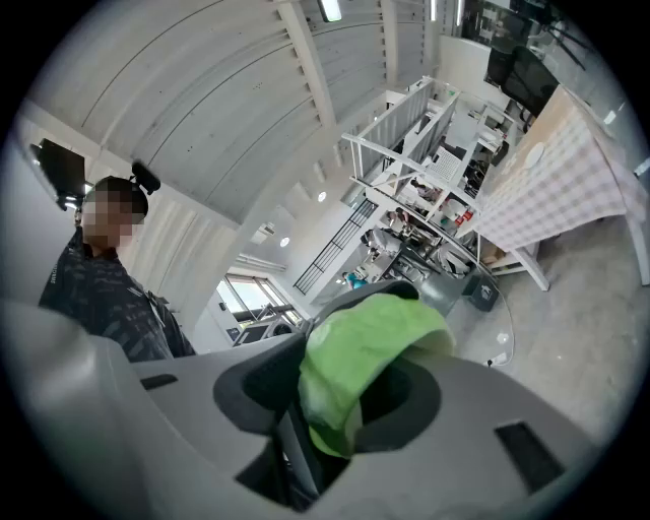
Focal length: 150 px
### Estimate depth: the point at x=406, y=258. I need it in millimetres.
Estimated at 2520 millimetres.

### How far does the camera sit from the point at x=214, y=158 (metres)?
Roughly 1.200 metres.

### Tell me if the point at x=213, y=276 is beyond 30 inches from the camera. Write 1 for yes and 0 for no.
1

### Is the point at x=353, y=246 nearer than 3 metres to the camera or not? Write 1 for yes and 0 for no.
0

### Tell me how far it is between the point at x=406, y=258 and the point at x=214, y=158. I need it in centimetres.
Looks like 305.9 centimetres.

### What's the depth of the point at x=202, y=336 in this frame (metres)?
Close to 2.046 metres.

